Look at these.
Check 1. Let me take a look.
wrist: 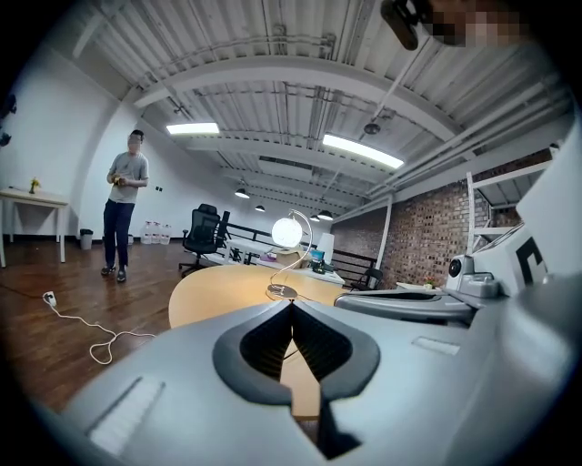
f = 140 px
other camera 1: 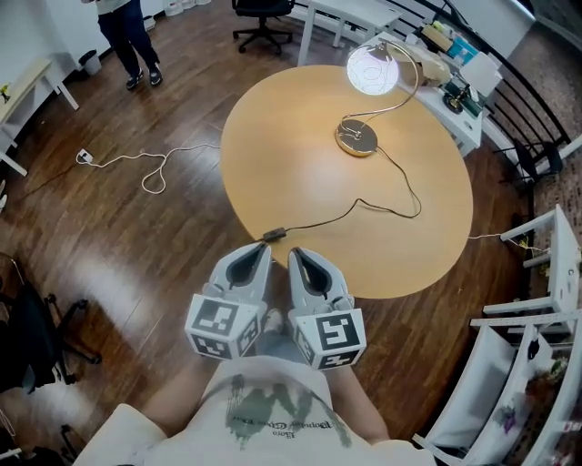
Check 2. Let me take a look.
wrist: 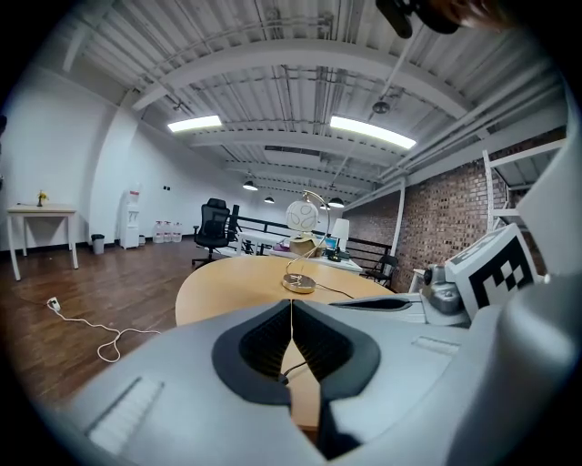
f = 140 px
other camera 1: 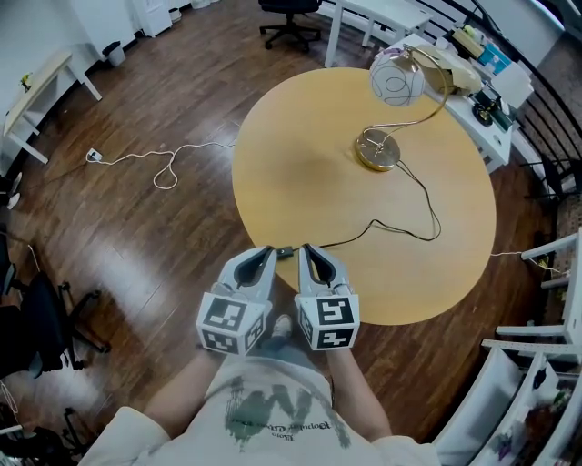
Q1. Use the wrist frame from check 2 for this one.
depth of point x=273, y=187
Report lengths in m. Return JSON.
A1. {"value_m": 4.86}

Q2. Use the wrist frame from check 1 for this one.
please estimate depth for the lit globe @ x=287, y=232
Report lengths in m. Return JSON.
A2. {"value_m": 0.55}

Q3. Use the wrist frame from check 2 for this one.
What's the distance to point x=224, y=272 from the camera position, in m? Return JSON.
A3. {"value_m": 0.57}

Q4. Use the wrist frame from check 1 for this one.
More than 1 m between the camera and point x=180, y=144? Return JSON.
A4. {"value": true}

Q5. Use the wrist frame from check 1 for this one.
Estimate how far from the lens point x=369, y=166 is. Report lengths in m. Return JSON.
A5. {"value_m": 2.67}

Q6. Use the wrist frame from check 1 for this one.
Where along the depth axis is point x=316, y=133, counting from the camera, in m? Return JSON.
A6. {"value_m": 2.21}

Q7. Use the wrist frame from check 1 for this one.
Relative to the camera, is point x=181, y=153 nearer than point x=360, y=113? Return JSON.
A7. {"value": false}

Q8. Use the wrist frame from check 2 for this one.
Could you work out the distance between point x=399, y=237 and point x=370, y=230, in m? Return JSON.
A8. {"value_m": 1.46}

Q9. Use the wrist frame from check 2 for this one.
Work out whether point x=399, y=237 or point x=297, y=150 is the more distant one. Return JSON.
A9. {"value": "point x=297, y=150"}

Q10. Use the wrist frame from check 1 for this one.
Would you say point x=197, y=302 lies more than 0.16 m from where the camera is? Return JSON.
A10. {"value": true}

